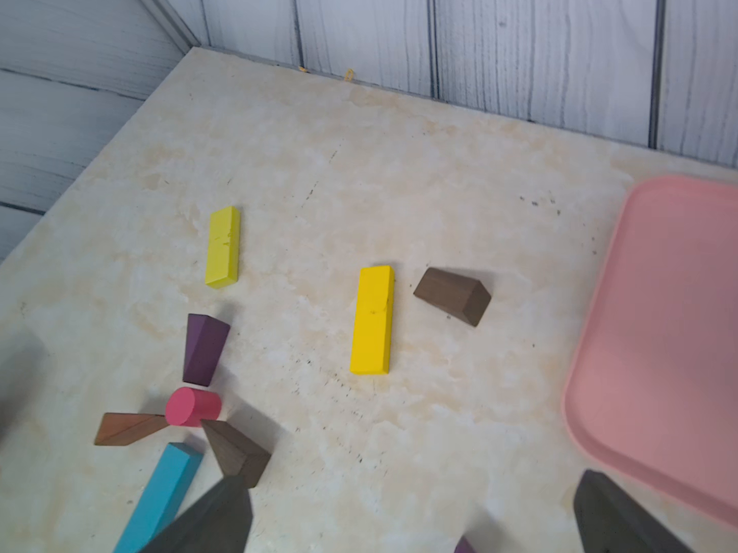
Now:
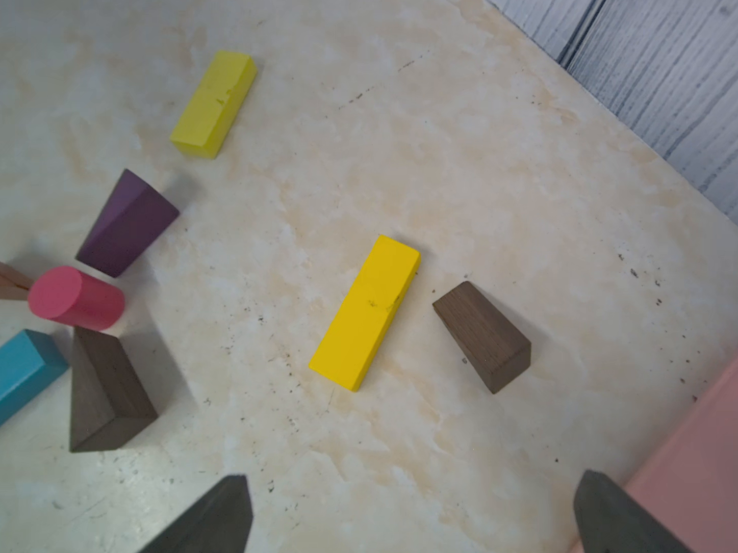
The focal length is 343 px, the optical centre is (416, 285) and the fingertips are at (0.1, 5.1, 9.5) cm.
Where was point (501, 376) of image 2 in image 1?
[474, 312]
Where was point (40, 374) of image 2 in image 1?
[189, 465]
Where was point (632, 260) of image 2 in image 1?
[530, 195]
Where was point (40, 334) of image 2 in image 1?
[177, 443]
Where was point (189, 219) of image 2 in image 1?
[238, 327]
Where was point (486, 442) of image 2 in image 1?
[483, 358]
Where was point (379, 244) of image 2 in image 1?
[363, 275]
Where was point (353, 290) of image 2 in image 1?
[358, 311]
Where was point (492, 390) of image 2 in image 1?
[474, 325]
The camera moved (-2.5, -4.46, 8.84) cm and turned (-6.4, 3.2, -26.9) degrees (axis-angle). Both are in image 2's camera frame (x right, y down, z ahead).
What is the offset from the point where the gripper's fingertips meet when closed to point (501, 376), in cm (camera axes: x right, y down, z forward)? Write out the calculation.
Match in image 1: (474, 312)
Lens distortion: small
Without the rotation = (474, 312) rotated by (6.4, -3.2, 26.9) degrees = (445, 294)
Shift in y = 294 - 376 = -82 px
Pixels from centre = 294 - 285 = 9 px
Depth = (focal length * move down - pixels from centre * move ahead) / shift = (343 * (-4.46) - 9 * 8.84) / (-82) = (-1529.78 - 79.56) / (-82) = -1609.34 / (-82) = 19.6 cm
Right of the camera ≈ 4.9 cm
Down from the camera ≈ 4.8 cm
From the fingertips = (right, down, depth) - fingertips = (4.9, 4.8, 19.6) - (0.1, 5.1, 9.5) = (4.8, -0.3, 10.1) cm
Would closing now pinch that exact spot? no
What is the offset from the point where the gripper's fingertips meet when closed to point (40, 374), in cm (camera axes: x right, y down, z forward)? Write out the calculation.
Match in image 1: (189, 465)
Lens distortion: small, but non-square pixels can throw off triangulation
Depth ≈ 20.4 cm
Right of the camera ≈ -22.5 cm
Down from the camera ≈ 4.9 cm
From the fingertips = (right, down, depth) - fingertips = (-22.5, 4.9, 20.4) - (0.1, 5.1, 9.5) = (-22.6, -0.2, 10.9) cm
Would closing now pinch that exact spot? no
